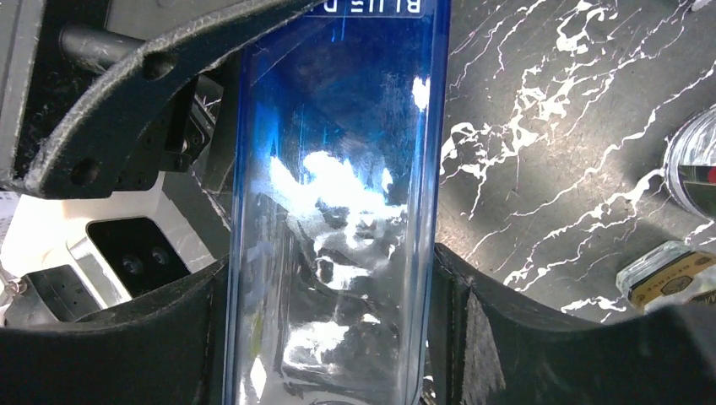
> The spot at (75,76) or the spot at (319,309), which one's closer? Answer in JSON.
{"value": "spot at (75,76)"}
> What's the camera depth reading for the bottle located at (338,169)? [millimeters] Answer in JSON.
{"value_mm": 113}
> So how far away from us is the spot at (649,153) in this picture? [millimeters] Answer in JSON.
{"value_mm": 292}
